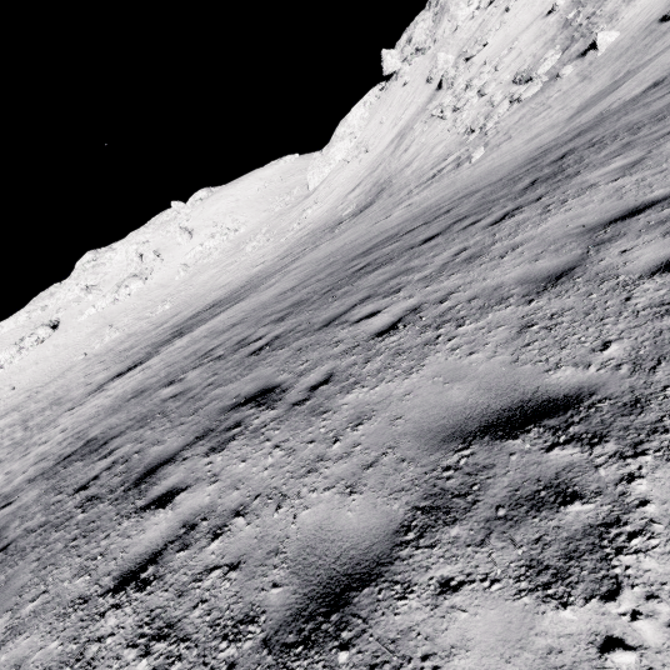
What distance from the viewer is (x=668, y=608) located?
5.57 ft

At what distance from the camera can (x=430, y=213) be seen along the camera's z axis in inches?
555

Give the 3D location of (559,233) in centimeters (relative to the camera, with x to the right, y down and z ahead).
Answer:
(328, -152, 602)

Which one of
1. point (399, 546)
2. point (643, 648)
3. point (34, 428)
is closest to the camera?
point (643, 648)

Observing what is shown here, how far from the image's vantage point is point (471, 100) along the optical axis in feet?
90.6

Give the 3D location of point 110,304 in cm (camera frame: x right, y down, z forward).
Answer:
(-3339, -468, 5716)

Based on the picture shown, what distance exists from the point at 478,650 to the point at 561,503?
861mm

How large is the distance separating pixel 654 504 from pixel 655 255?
307cm

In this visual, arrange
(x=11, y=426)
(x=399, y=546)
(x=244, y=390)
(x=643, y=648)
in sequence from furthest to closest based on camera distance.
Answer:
(x=11, y=426), (x=244, y=390), (x=399, y=546), (x=643, y=648)

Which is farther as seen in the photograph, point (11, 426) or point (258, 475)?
point (11, 426)

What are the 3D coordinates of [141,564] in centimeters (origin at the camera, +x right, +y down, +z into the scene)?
(-178, 209, 369)

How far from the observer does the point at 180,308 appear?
1733 inches

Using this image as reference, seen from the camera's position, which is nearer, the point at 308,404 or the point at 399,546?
the point at 399,546

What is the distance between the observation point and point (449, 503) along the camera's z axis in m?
2.63

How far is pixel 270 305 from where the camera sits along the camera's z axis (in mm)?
14154

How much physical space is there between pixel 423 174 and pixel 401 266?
19.5 meters

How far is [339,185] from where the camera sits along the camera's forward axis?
44.5 metres

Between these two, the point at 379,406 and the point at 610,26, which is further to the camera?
the point at 610,26

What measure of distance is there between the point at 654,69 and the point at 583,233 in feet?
40.9

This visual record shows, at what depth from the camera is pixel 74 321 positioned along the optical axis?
58.1 metres

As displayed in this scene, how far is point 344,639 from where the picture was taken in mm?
2178

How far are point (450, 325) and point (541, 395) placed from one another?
1.99 m

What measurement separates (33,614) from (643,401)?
5.48 m
